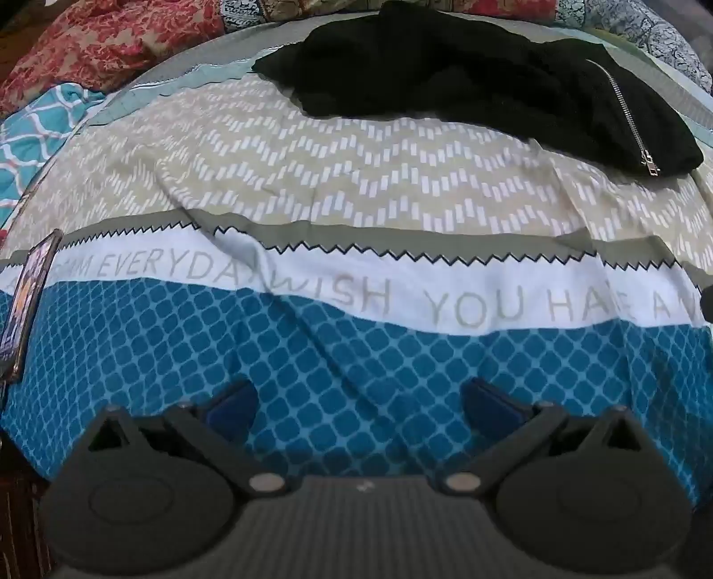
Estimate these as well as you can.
Pick the farther one: the spot at pixel 519,332 or the spot at pixel 371,163.
spot at pixel 371,163
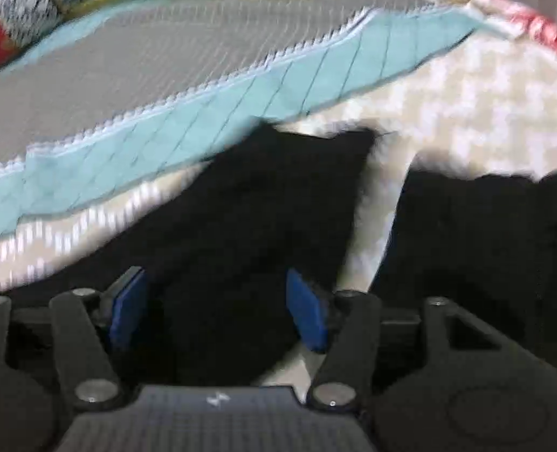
Pick the farther one: the spot at pixel 365,18 or the spot at pixel 391,68.
spot at pixel 365,18
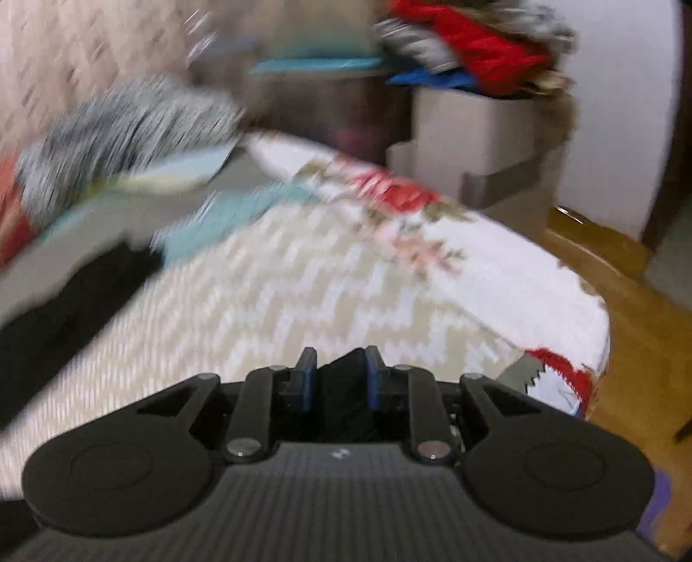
Pick the farther one: the spot at pixel 497,186 or the spot at pixel 131,167.
spot at pixel 131,167
